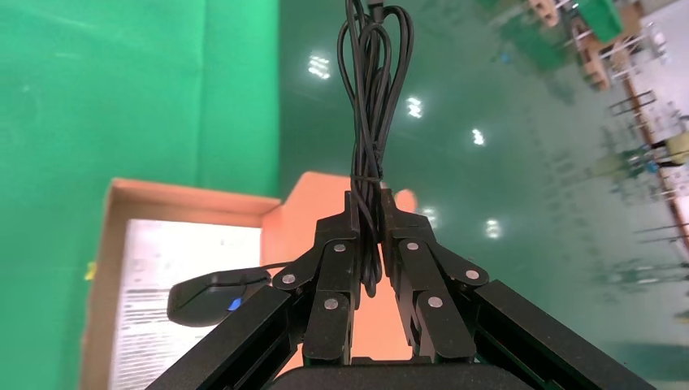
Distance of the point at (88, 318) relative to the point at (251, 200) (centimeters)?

That's roughly 18.6cm.

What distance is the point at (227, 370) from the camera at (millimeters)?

The camera is 77mm from the point at (227, 370).

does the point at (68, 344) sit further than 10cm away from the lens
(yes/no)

Yes.

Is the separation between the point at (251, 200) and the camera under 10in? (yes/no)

No.

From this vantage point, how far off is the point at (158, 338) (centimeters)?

Its depth is about 34.5cm.

